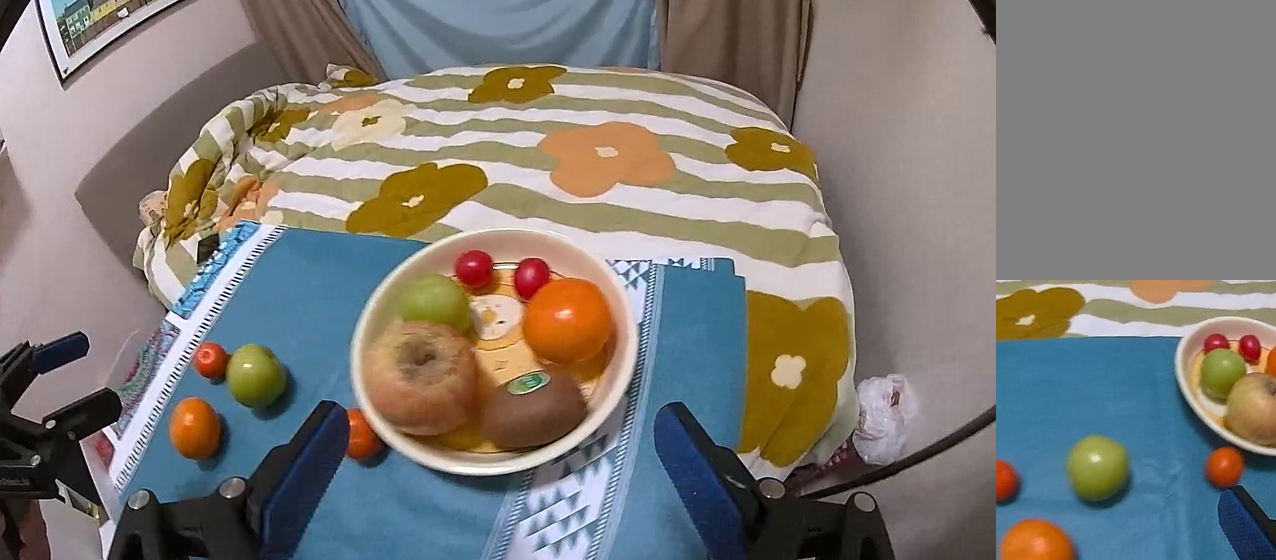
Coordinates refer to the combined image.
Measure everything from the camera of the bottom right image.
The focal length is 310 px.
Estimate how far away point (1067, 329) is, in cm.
67.7
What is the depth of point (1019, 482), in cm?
28.5
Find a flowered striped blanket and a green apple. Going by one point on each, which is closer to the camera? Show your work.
Flowered striped blanket: at (1042, 291), depth ≈ 77.9 cm
Green apple: at (1097, 467), depth ≈ 24.4 cm
Depths: 24.4 < 77.9
Closer: green apple
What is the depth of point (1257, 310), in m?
0.707
